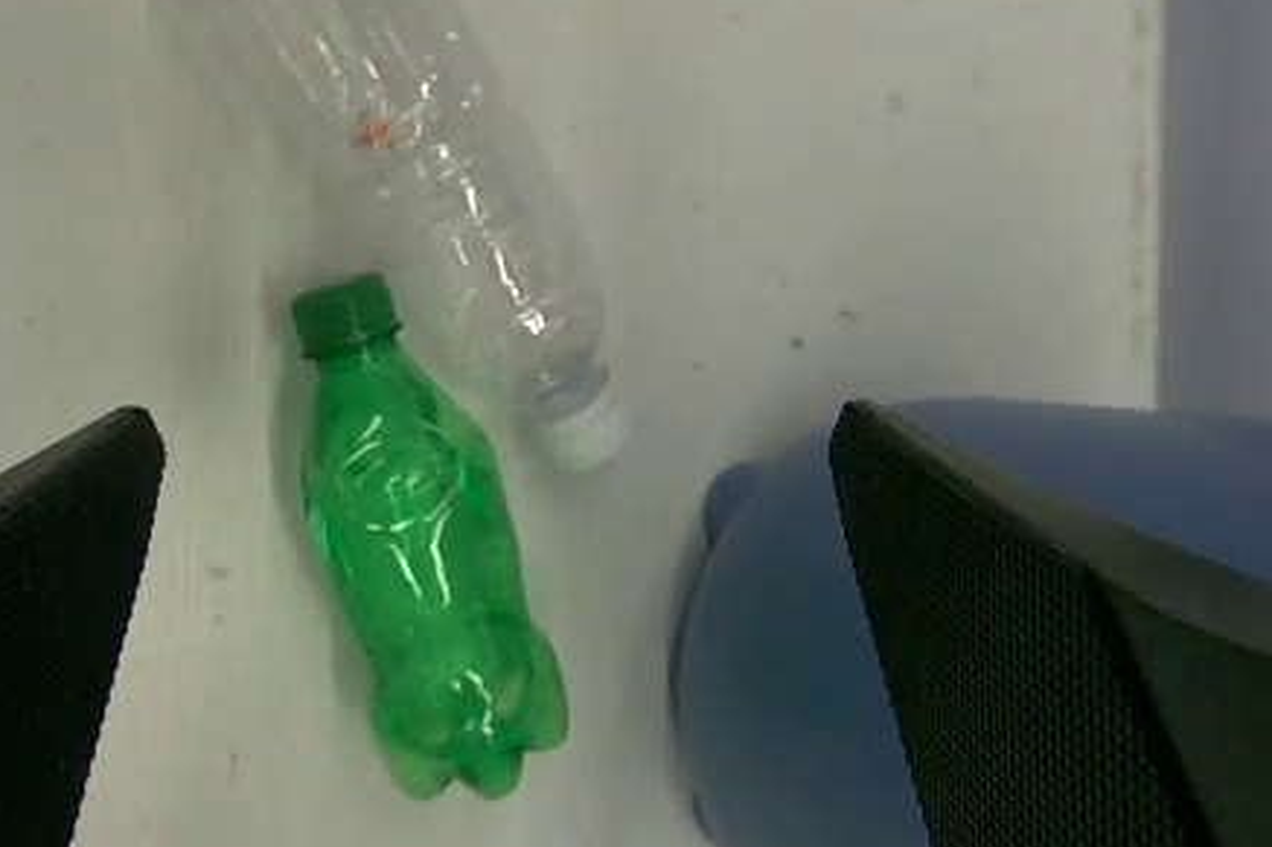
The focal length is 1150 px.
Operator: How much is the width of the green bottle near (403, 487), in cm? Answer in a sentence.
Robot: A gripper closing on the green bottle near (403, 487) needs an opening of about 5.6 cm.
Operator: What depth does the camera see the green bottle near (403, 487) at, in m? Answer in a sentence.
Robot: Along the camera's viewing axis, the green bottle near (403, 487) is 0.334 m out.
